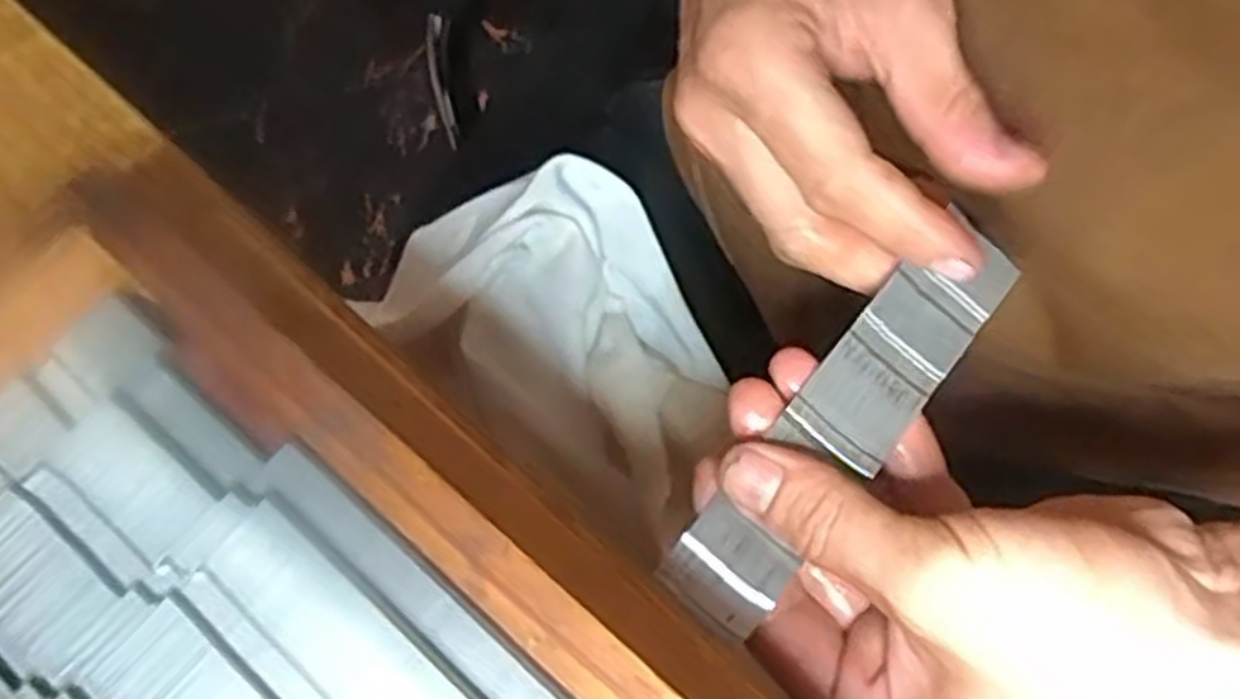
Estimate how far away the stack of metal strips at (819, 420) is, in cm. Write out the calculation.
Endpoints: (991, 242), (694, 612)
True size: about 13.1 cm
Size in the image = sqrt((991 - 694)^2 + (612 - 242)^2) = 474 px
Focal length: about 970 px
Distance from the camera = focal length * true size / size in the image = 970 * 13.1 / 474 = 26.8 cm
